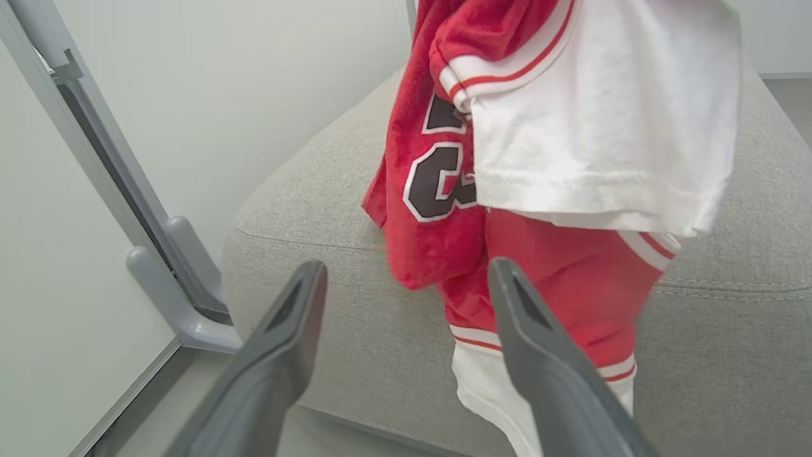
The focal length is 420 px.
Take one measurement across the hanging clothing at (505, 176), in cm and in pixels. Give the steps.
True size ≈ 15.0 cm
Edges: (386, 144), (705, 232)
Size in the image = sqrt((705 - 386)^2 + (232 - 144)^2) = 331 px
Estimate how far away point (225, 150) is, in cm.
73.9
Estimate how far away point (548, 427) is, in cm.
7.3
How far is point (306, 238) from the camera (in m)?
0.370
